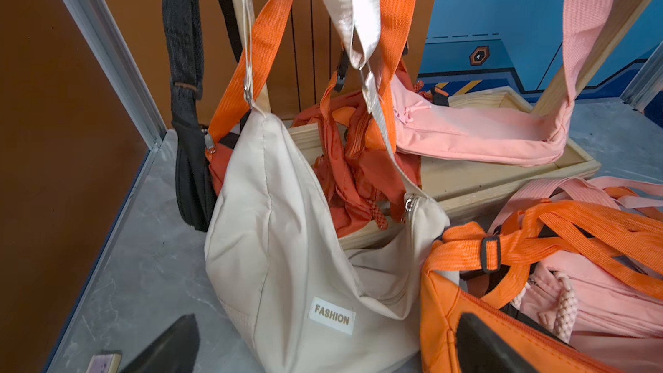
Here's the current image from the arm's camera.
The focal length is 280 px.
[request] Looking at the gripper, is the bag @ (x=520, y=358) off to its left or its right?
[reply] right
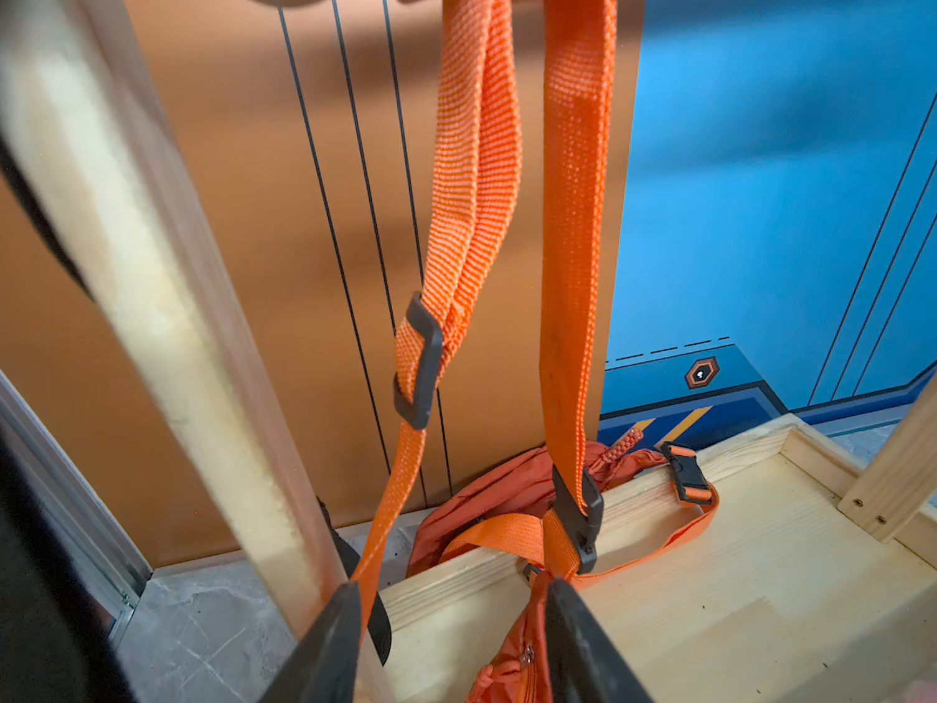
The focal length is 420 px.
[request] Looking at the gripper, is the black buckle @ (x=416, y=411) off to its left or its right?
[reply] left
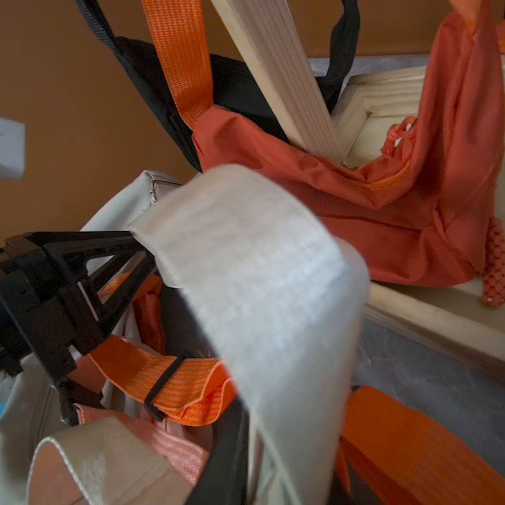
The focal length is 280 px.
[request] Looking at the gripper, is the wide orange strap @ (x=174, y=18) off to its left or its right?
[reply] left
